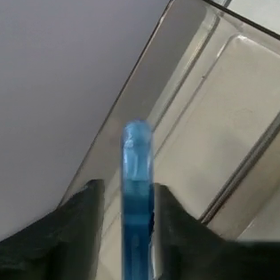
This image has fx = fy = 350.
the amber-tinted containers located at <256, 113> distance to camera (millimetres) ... 200
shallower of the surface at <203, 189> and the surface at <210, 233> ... surface at <210, 233>
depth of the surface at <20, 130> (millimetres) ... 225
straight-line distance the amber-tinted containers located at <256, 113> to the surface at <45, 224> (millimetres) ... 146
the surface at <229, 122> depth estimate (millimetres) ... 212
